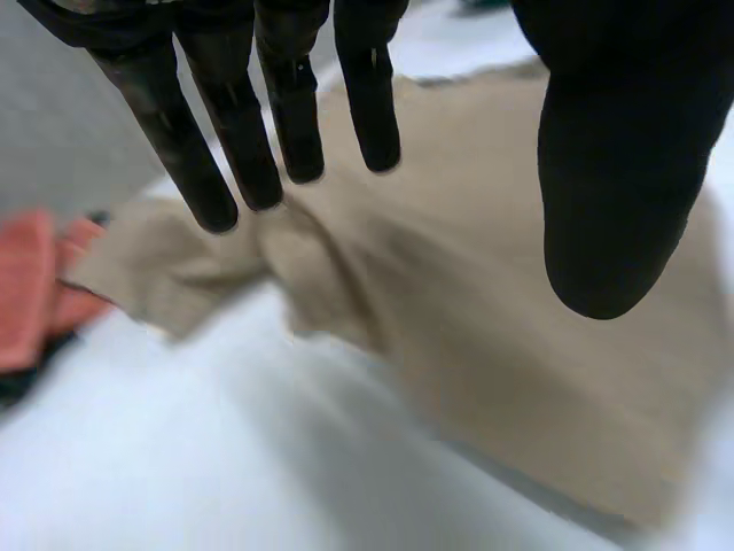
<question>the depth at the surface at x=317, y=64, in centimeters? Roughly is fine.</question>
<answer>85 cm.</answer>
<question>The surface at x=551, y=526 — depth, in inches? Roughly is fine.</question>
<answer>8 in.</answer>
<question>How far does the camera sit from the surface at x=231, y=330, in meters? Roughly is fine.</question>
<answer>0.34 m.</answer>
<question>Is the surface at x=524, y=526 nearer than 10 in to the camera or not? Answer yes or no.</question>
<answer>Yes.</answer>
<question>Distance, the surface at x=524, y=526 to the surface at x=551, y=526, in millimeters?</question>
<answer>12 mm.</answer>
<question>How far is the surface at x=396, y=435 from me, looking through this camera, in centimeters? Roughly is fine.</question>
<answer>25 cm.</answer>
